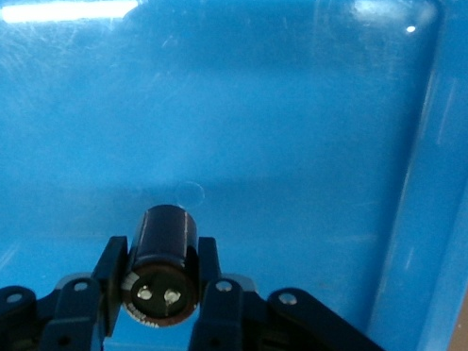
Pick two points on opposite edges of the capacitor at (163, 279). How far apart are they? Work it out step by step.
Real size ≈ 5.0 cm
Endpoints: (151, 325), (183, 209)
Size in pixels = sqrt((183 - 151)^2 + (325 - 209)^2) = 120 px
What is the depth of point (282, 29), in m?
0.172
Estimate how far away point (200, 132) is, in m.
0.189
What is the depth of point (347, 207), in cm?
19.8
